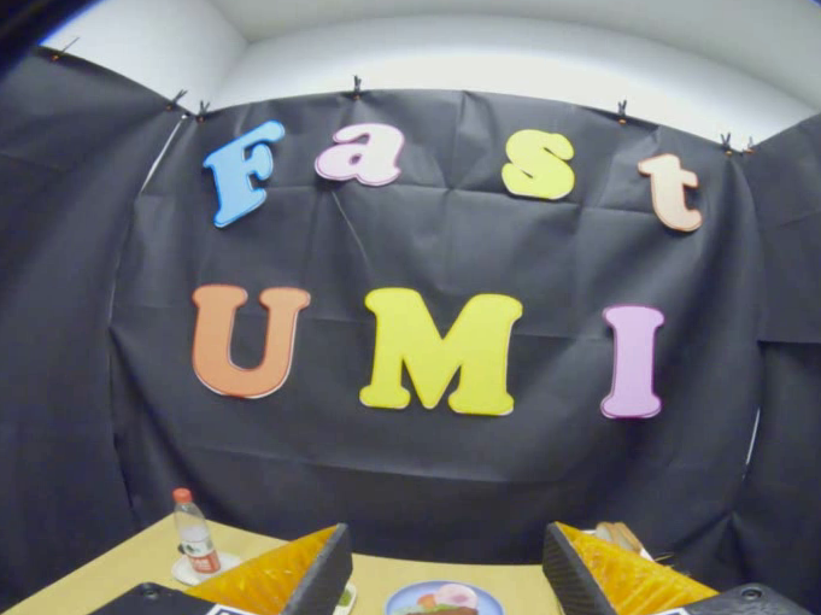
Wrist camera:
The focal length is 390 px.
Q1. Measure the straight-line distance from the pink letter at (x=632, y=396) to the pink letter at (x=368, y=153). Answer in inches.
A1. ~39.2 inches.

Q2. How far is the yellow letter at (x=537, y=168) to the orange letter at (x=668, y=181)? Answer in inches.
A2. ~16.1 inches.

